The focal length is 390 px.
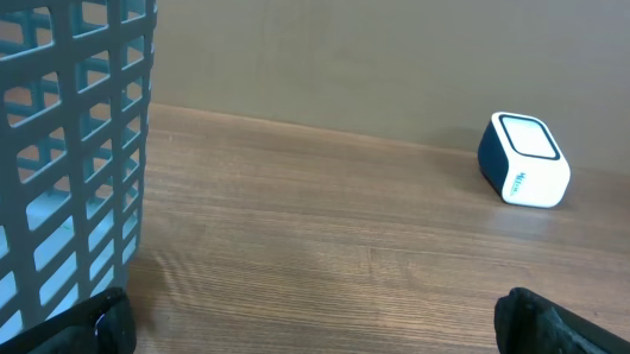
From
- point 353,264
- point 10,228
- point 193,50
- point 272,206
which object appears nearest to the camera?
point 10,228

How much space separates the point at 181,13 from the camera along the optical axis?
545 millimetres

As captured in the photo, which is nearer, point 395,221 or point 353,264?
point 353,264

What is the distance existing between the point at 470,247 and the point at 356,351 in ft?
0.64

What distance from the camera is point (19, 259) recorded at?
151 mm

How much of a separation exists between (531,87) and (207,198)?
0.51 m

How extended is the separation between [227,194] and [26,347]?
1.205ft

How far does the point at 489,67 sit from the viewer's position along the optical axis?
57.3 cm

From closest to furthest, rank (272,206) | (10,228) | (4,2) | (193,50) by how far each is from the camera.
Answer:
(4,2) → (10,228) → (272,206) → (193,50)

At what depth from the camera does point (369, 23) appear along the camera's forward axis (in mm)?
545

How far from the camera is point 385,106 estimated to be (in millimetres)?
609

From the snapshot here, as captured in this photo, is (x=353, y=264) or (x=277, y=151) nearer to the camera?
(x=353, y=264)

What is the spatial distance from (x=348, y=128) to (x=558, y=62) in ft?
1.08

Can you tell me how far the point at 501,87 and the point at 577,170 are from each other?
211 mm

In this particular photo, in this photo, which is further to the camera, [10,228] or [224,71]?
[224,71]

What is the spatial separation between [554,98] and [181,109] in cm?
58.5

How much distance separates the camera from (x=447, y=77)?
1.913 ft

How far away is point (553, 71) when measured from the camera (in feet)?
1.88

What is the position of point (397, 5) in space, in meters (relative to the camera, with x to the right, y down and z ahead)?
(0.115, -0.239, 0.531)

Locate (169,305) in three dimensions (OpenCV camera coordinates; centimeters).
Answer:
(-11.1, 9.8, 29.5)

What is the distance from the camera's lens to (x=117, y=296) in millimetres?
91

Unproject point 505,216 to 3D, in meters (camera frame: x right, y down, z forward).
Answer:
(0.241, 0.050, 0.481)

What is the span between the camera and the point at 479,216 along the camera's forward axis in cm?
47.2
